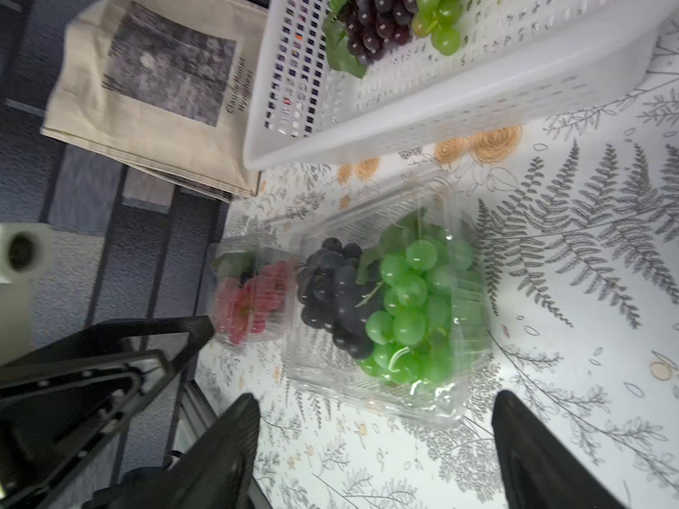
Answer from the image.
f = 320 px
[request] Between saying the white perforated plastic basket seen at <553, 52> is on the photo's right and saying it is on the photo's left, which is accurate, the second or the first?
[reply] The first.
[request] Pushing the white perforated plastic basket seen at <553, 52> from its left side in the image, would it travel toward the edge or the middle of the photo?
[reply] The edge.
